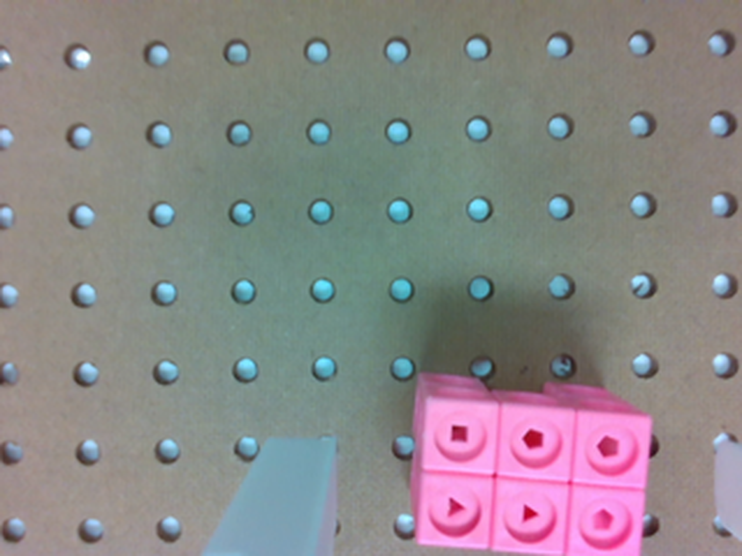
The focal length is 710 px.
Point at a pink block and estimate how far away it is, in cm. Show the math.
Location: (606, 515)
Endpoints: (571, 519), (641, 525)
Size in the image = √((641 - 571)² + (525 - 519)²) = 70 px
Actual size ≈ 1.8 cm
Depth = focal length × actual size / size in the image = 710 × 1.8 / 70 = 18.3 cm
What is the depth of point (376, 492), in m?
0.23
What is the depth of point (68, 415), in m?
0.23
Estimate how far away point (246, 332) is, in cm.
22.6
